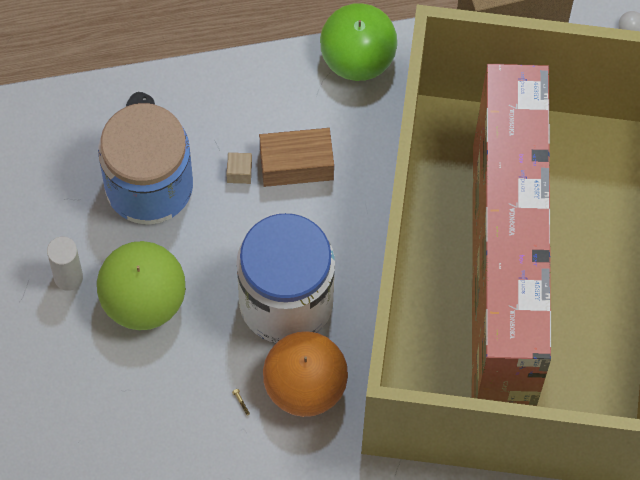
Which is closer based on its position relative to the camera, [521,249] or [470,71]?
[521,249]

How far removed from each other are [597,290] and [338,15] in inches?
14.28

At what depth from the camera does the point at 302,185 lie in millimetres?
2285

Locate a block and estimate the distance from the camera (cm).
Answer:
(296, 157), 225.6 cm

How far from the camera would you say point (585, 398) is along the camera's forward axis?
2204 millimetres

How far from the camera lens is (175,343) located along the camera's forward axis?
2.22 m

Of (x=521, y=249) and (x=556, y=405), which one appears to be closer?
(x=521, y=249)

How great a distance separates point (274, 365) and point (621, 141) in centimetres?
42.3

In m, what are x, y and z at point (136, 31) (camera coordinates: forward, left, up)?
(3.101, 0.240, 0.273)

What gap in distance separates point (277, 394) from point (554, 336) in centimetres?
27.4

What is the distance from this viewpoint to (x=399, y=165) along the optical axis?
2108mm

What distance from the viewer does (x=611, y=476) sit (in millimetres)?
2148

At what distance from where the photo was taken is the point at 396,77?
2329mm

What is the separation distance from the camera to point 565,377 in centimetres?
221.1

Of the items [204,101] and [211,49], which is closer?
[204,101]

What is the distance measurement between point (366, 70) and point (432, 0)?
0.86 metres

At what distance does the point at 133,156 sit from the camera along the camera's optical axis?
217.9cm

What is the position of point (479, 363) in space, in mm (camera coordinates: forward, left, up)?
(2108, -142, -110)

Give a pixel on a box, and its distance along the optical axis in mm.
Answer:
[511, 236], 2065 mm
